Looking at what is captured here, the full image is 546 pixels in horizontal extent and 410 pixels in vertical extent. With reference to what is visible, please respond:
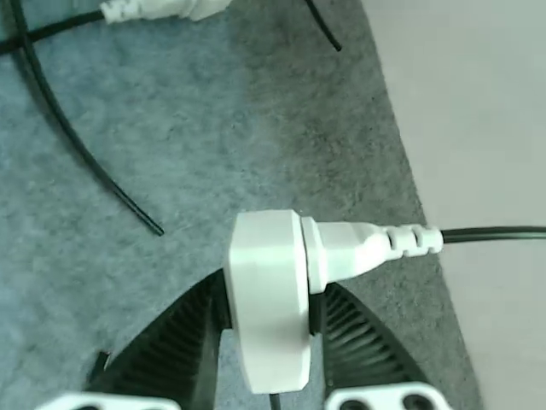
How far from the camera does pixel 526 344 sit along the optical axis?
300 mm

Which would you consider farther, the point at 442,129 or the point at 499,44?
the point at 442,129

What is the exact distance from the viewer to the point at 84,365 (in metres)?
0.180

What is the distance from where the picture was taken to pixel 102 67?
17.6 centimetres

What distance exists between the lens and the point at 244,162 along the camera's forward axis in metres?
0.225

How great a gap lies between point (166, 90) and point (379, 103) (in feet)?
0.536

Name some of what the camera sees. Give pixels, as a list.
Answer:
- white plug (363,246)
- white socket block (266,342)

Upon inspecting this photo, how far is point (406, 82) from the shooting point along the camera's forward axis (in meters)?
0.264

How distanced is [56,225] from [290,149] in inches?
5.33

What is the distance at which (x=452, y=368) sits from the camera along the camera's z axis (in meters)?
0.384

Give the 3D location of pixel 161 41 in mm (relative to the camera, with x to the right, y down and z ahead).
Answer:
(-60, -81, 191)

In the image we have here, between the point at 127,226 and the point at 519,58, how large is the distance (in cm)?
22.3

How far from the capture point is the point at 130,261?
0.624 ft

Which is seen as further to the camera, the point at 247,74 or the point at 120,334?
the point at 247,74

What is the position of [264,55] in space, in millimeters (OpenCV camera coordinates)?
(-11, -89, 227)

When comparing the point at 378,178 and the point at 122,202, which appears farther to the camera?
the point at 378,178

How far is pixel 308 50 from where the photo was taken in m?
0.246

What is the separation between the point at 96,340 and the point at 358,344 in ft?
0.463
